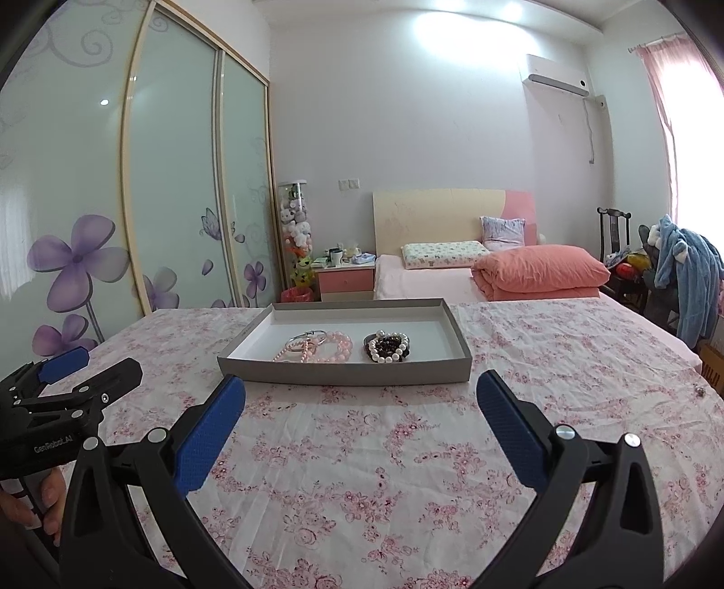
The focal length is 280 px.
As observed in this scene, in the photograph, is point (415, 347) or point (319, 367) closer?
point (319, 367)

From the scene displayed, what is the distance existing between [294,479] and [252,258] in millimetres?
2003

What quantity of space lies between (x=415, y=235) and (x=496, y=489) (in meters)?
2.281

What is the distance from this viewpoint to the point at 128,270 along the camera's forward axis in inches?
32.08

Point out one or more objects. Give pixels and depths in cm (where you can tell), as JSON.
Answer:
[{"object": "shallow grey tray", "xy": [343, 373], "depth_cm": 31.7}, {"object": "silver bangle", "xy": [309, 335]}]

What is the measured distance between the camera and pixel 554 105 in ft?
6.012

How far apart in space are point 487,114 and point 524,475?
2.802 meters

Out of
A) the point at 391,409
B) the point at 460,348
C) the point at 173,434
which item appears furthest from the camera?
the point at 460,348

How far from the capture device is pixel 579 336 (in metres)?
0.356

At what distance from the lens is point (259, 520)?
0.499ft

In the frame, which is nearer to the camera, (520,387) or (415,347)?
(520,387)

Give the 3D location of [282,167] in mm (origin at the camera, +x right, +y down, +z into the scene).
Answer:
(-725, -1157, 2297)

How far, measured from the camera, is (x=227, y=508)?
0.159m

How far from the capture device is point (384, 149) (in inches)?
86.38

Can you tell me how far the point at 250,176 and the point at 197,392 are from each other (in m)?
2.037

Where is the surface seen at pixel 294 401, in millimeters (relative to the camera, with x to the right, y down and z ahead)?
(-78, 125, 303)

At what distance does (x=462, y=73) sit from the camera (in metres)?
1.874

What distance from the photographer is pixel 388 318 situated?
502mm
